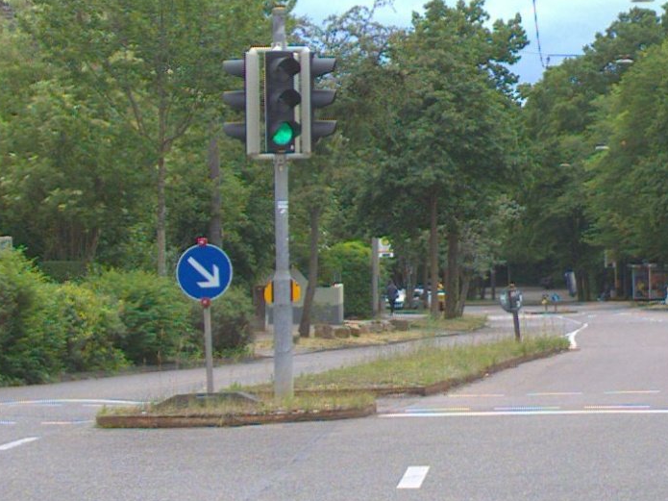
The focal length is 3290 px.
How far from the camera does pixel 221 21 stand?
4800 centimetres

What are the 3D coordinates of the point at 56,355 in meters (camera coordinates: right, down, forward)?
(-3.22, 1.20, 38.24)

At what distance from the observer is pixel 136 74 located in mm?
49135

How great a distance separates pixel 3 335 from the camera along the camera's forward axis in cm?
3677

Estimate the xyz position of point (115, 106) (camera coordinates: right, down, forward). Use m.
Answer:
(-3.27, -2.15, 49.48)

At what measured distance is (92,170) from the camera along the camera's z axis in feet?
191

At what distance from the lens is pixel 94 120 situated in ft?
190

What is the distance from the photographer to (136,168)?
4947 cm

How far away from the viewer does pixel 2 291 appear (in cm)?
3645

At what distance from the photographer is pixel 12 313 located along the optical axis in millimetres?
36781

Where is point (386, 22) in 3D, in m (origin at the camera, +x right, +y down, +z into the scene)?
(1.06, -4.54, 66.07)

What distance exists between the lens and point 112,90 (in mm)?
59910
